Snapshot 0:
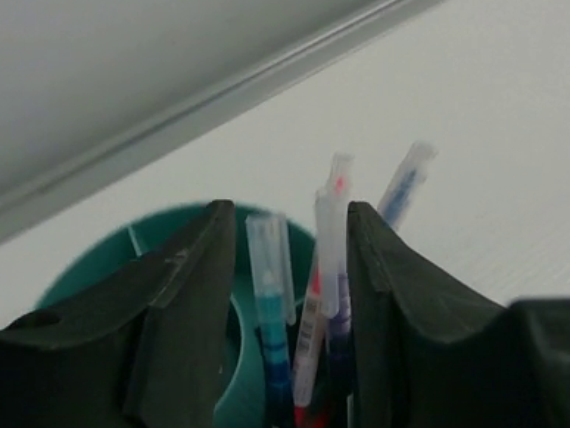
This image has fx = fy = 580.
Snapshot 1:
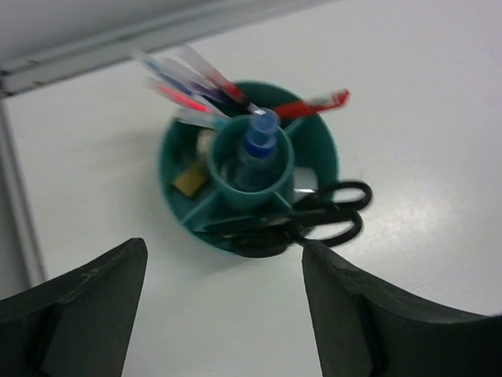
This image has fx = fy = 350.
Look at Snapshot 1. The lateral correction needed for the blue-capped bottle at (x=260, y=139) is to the right.
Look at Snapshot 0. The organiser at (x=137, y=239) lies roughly 13.3 centimeters from the fingertips.
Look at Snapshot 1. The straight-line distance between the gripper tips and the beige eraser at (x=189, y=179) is 19.3 centimeters.
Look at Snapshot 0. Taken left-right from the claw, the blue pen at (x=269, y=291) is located 0.9 centimeters left.
